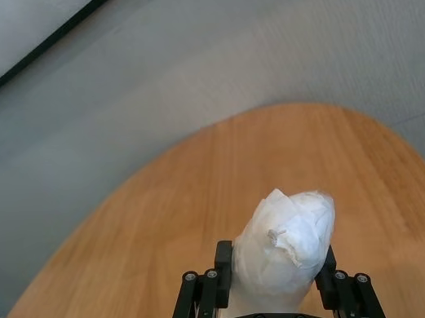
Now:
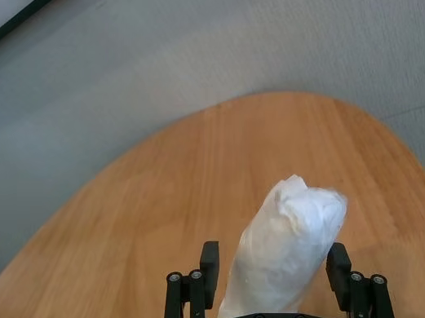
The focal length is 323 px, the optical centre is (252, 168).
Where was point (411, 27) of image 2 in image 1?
[415, 36]
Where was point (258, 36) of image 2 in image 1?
[267, 51]
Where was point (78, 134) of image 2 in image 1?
[97, 151]
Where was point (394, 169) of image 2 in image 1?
[403, 172]
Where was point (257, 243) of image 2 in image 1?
moved
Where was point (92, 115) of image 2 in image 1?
[110, 132]
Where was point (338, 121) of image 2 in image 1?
[348, 128]
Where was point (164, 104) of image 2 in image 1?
[178, 120]
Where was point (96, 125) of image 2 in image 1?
[114, 141]
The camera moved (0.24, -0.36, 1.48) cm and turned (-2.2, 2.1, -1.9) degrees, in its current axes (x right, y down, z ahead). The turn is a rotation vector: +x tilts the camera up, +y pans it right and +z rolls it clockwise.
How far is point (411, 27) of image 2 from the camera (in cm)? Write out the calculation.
In image 1: (415, 36)
Lens distortion: small
With the camera's turn undone = (415, 36) rotated by (2.2, -2.1, 1.9) degrees = (407, 29)
Parallax in x = 407 - 411 = -4 px, too small to triangulate
Depth ≈ 39.2 cm
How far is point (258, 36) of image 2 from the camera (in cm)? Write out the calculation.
In image 1: (267, 51)
Lens distortion: small
With the camera's turn undone = (267, 51) rotated by (2.2, -2.1, 1.9) degrees = (259, 37)
Parallax in x = 259 - 258 = 1 px, too small to triangulate
Depth ≈ 43.7 cm
